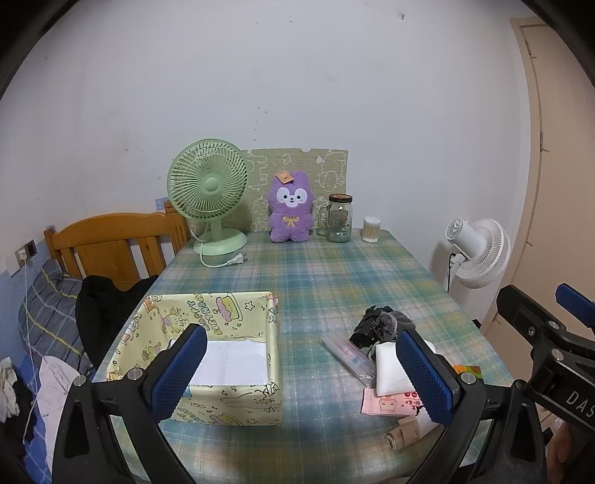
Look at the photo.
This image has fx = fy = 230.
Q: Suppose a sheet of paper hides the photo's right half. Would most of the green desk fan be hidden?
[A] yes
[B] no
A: B
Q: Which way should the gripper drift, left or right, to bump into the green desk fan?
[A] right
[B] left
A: B
